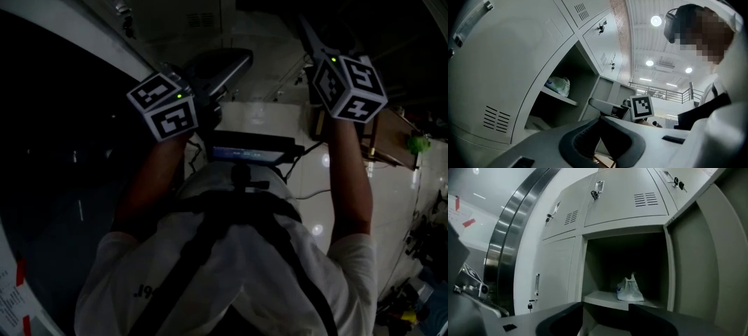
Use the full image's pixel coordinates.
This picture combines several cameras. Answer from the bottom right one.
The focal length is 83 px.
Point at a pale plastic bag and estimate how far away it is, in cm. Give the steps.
Pixel: (629, 288)
Opposite edges: (616, 295), (638, 286)
Apparent size = sqrt((638 - 616)**2 + (295 - 286)**2) = 24 px
Actual size ~ 8.1 cm
Depth = focal length * actual size / apparent size = 83 * 8.1 / 24 = 28.0 cm
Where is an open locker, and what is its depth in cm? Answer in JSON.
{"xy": [625, 229], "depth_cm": 21.6}
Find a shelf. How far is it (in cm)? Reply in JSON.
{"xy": [598, 299], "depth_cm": 25.8}
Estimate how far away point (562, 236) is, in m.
0.303
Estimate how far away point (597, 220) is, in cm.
25.0
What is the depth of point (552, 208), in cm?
43.0
